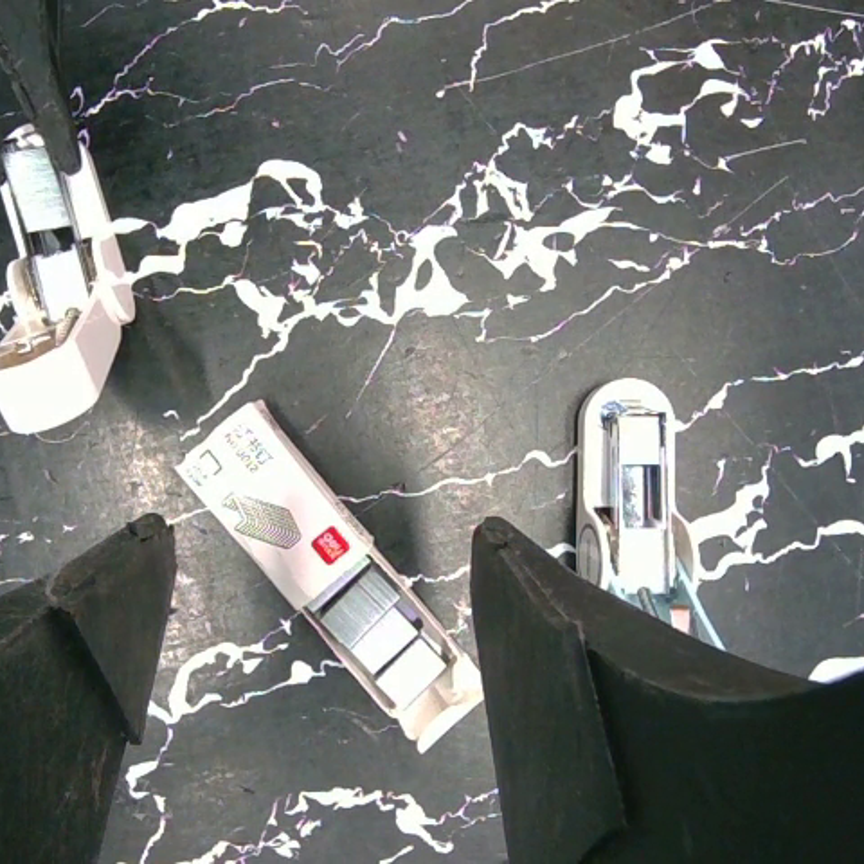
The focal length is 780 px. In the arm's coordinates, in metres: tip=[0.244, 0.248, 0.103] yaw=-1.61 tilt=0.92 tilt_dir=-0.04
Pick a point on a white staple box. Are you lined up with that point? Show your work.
White staple box: at (261, 504)
Where the gripper would land, going straight down: (325, 514)
Error right in the picture ~ -0.018 m
Error up in the picture ~ 0.002 m
Picture right, in the arm's axes = (cos(yaw), sin(yaw)) = (cos(-1.61), sin(-1.61)) = (-0.039, -0.999)
Picture up, in the arm's axes = (-sin(yaw), cos(yaw)) = (0.999, -0.039)
Move = error right * picture right + error up * picture up = -0.018 * (-0.039, -0.999) + 0.002 * (0.999, -0.039) = (0.003, 0.018) m
Target = tip + move = (0.244, 0.248) + (0.003, 0.018) = (0.247, 0.266) m
Distance to move = sqrt(0.003**2 + 0.018**2) = 0.018 m
Lined up (within 0.02 m)? 0.018 < 0.02, so yes
